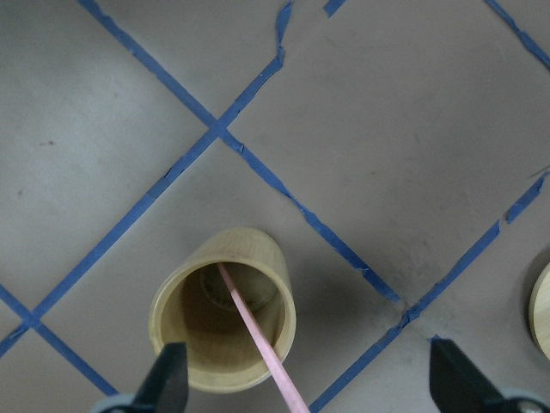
Prompt: What depth would a depth sensor at the camera report for pixel (x=372, y=235)?
A. 16.8cm
B. 35.0cm
Response: B.

Prompt: depth of pixel (x=58, y=108)
A. 33.9cm
B. 62.2cm
Response: A.

Prompt: i need the depth for pixel (x=168, y=183)
A. 57.7cm
B. 96.5cm
C. 34.5cm
Response: C.

Prompt: Does the gap between the lens and pixel (x=129, y=272) exceed 20cm?
A. Yes
B. No
Response: A.

Prompt: How far is pixel (x=520, y=64) from me, looking through this camera?
A. 12.0cm
B. 34.0cm
C. 20.2cm
Response: B.

Prompt: So how far away from us is pixel (x=12, y=138) in this picture?
A. 18.1cm
B. 34.1cm
C. 64.2cm
Response: B.

